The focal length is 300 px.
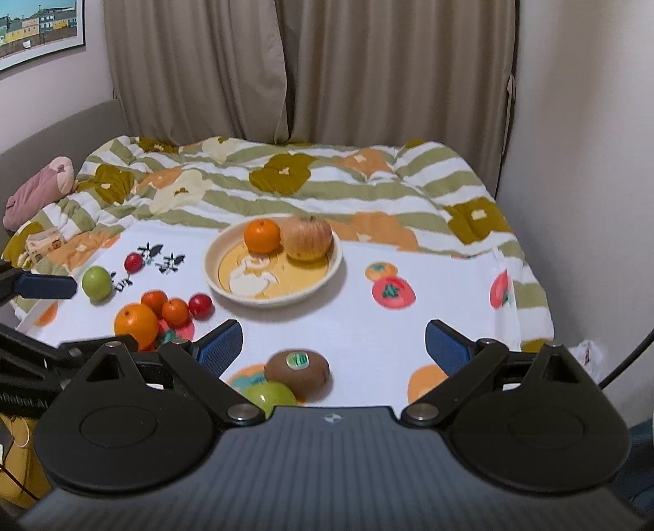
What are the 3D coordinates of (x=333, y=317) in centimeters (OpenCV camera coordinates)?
(0.4, 8.2, 37.1)

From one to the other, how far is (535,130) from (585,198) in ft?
1.421

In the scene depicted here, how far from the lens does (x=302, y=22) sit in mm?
1036

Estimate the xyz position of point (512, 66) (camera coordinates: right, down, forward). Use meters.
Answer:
(0.831, -0.845, 1.022)

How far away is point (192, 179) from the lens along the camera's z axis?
1089 millimetres

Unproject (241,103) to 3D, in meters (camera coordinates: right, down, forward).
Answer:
(-0.427, -0.708, 1.300)

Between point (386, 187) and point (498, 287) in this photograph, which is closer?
point (498, 287)

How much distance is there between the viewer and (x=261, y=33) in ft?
3.323

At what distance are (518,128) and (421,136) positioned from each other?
1.560 ft

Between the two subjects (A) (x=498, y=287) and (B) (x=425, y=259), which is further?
(B) (x=425, y=259)

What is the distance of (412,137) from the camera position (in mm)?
1368

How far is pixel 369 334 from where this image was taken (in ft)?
1.143

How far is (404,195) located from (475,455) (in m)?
0.920

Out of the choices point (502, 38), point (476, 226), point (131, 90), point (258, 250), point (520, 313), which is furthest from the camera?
point (131, 90)

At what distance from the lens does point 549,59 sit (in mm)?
721

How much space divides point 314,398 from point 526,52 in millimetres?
1432

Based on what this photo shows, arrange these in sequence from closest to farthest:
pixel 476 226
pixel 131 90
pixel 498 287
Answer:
1. pixel 498 287
2. pixel 476 226
3. pixel 131 90

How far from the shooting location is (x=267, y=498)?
3.4cm

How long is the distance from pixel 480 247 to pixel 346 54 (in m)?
1.015

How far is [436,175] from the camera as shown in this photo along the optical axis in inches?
41.45

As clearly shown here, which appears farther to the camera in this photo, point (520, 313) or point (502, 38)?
point (502, 38)

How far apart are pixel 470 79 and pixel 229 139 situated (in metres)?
1.180

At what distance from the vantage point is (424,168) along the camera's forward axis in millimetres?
1097
